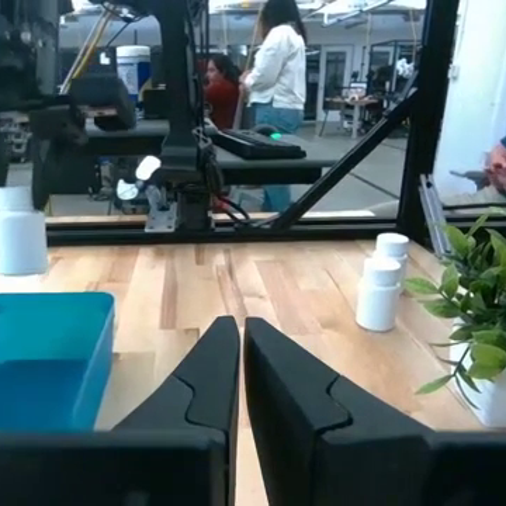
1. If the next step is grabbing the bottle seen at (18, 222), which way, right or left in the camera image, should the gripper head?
left
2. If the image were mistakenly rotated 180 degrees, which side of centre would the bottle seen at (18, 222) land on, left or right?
right
